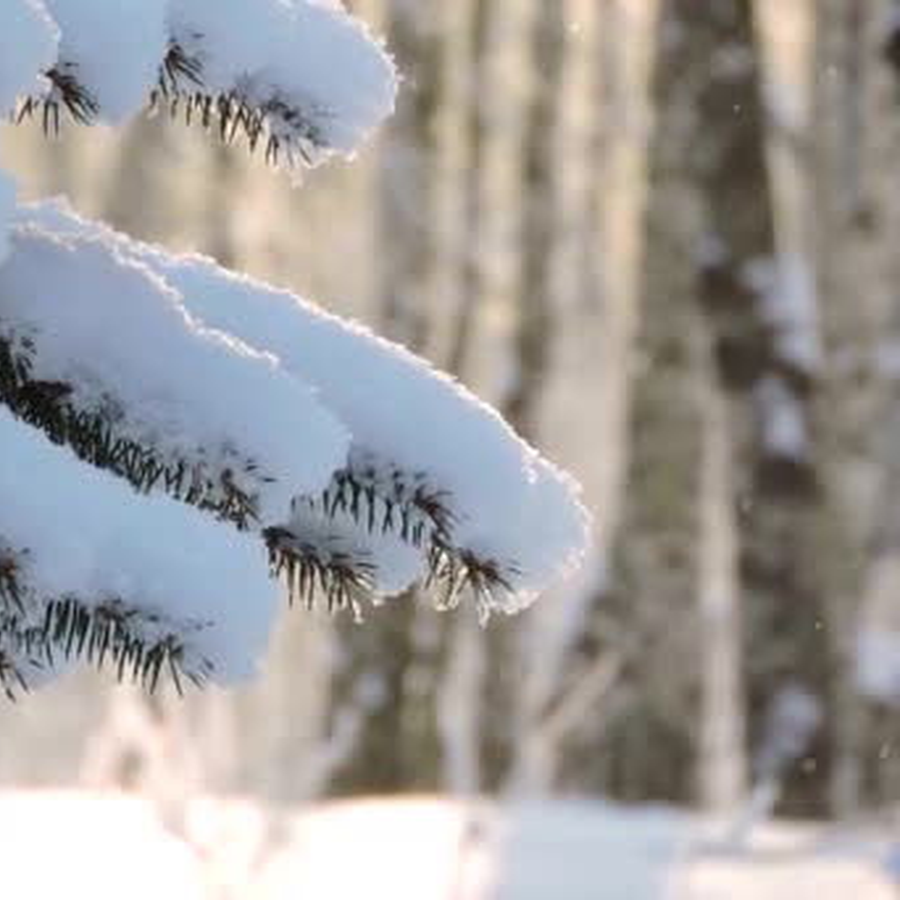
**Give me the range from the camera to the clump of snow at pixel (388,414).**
145 cm

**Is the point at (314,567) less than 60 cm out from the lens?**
no

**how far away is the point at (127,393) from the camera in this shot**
141 cm

